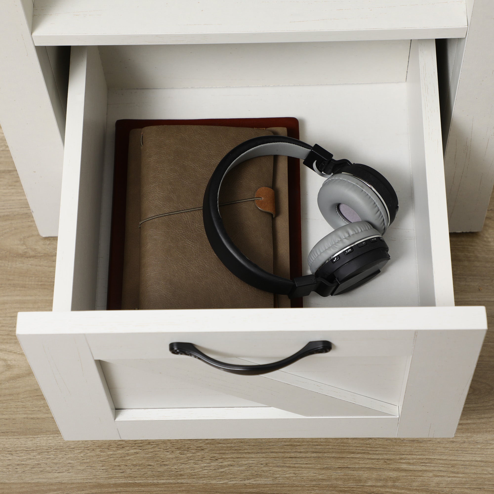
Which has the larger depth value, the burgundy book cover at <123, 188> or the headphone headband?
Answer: burgundy book cover
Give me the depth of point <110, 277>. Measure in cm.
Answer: 84.9
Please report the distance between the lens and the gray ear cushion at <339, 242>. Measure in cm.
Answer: 76.5
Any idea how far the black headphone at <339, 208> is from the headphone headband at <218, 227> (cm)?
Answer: 13.6
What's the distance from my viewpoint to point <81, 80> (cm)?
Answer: 82.1
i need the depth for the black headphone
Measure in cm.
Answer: 83.0
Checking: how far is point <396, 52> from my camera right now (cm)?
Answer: 88.0
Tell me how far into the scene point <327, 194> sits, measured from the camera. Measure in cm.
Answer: 80.9
